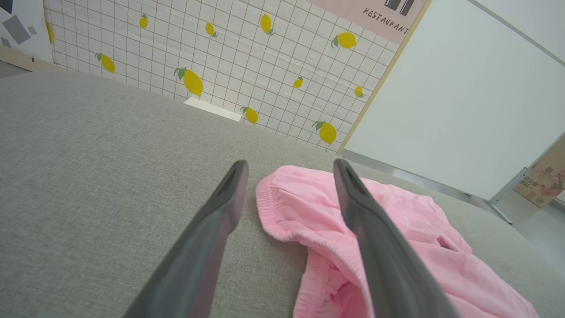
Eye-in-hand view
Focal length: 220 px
(1) What's the distance to the lemon-patterned wall at (247,58) from the camera position in inches? Round it. Digits only.
Solution: 31
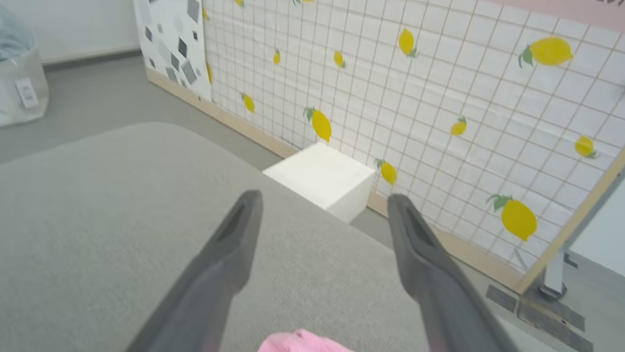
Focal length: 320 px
(2) What's the distance to the lemon-patterned grid panel at (417,70) from the camera position in inches? Round it. Digits only.
Solution: 29
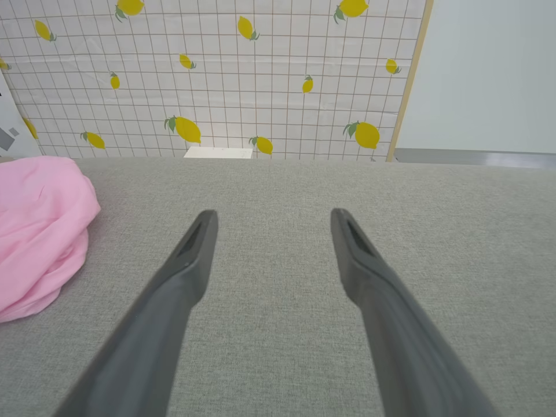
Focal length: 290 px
(3) What's the distance to the spot at pixel (164,80) from the camera position in inches? Round it. Digits only.
Solution: 32
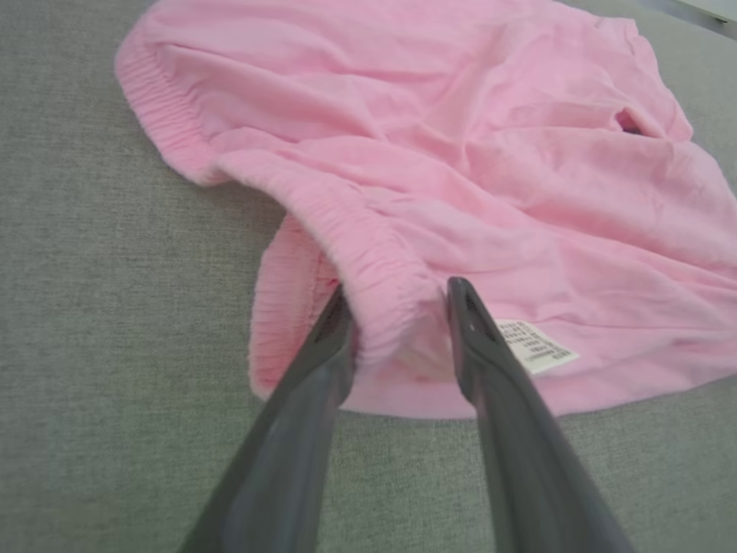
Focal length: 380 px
(4) What's the distance to the spot at pixel (540,132) from the camera position in inches? Round it. Digits only.
Solution: 7
